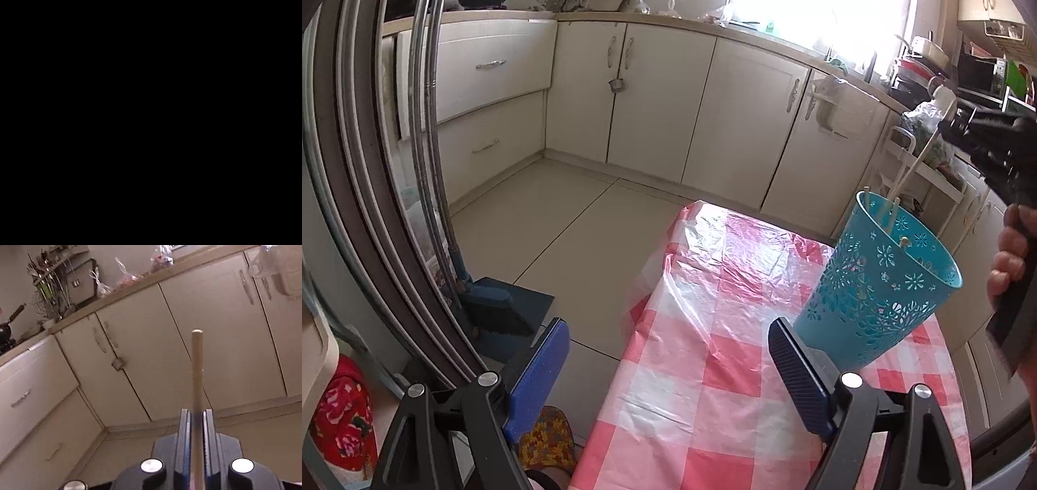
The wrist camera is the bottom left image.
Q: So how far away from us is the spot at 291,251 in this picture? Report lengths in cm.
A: Looks like 61.1 cm.
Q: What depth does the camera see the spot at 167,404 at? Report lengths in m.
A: Roughly 1.284 m.
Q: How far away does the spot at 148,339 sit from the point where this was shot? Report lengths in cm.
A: It's about 113.5 cm away.
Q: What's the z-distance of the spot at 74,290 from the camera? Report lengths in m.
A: Estimated at 1.646 m.
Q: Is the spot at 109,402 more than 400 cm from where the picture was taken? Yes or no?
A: No.
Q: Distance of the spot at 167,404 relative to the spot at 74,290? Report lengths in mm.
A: ~1037 mm
